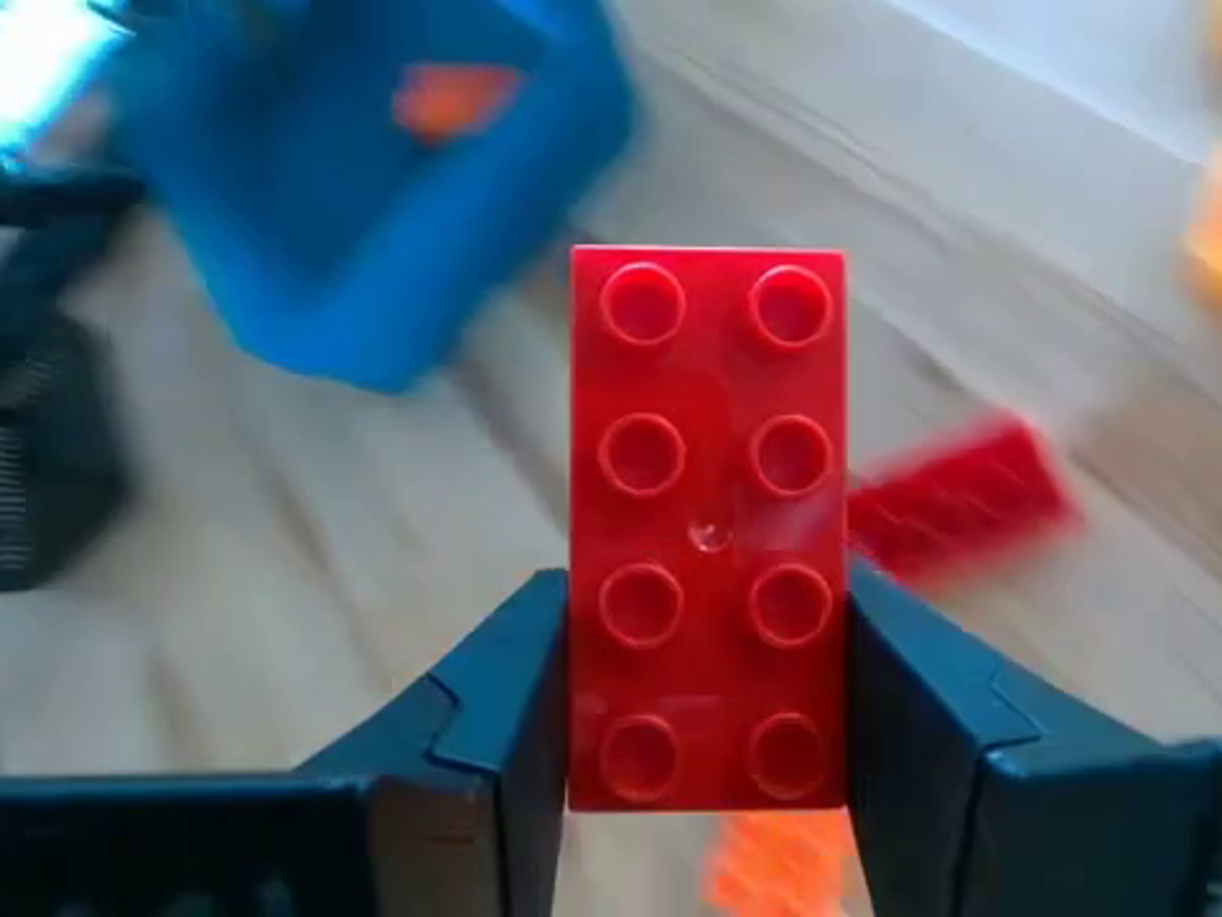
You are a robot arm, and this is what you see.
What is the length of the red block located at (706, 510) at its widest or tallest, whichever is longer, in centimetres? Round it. I make the red block located at (706, 510) about 6 centimetres.
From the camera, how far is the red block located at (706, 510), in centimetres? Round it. Roughly 9 centimetres from the viewpoint.
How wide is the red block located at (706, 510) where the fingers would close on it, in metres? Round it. roughly 0.03 metres
